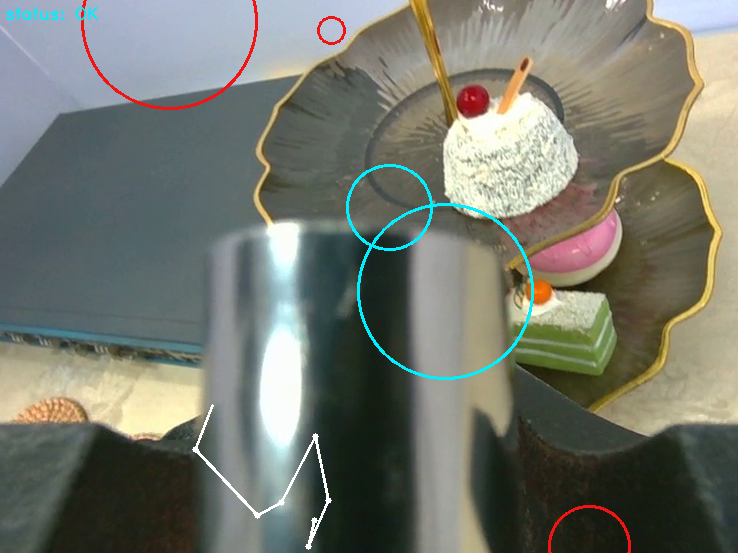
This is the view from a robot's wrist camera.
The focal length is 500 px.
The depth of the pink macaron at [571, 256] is 27.9 centimetres.
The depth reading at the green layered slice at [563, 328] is 24.0 centimetres.
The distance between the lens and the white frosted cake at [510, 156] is 18.3 centimetres.
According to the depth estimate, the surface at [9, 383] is 46.6 centimetres from the camera.
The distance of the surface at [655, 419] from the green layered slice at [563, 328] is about 7.3 centimetres.
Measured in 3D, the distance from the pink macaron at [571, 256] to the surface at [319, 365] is 25.0 centimetres.
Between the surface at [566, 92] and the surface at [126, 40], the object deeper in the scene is the surface at [126, 40].
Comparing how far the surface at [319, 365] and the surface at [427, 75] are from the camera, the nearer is the surface at [319, 365].
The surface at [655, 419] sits 24.8 centimetres from the camera.
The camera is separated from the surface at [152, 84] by 66.4 centimetres.
